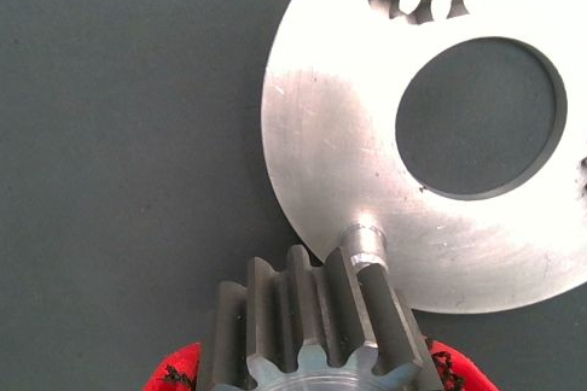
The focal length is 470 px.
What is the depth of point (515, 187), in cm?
15.1
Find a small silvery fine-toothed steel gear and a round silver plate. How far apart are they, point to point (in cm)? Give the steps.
Small silvery fine-toothed steel gear: at (320, 381), depth ≈ 7.3 cm
Round silver plate: at (511, 247), depth ≈ 15.7 cm
Offset across the image ≈ 7.6 cm
Depth offset = 15.7 - 7.3 = 8.4 cm
Straight-line distance = √(offset across the image² + depth offset²) = √(7.6² + 8.4²) = 11.3 cm
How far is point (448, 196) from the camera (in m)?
0.155
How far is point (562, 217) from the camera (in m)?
0.151
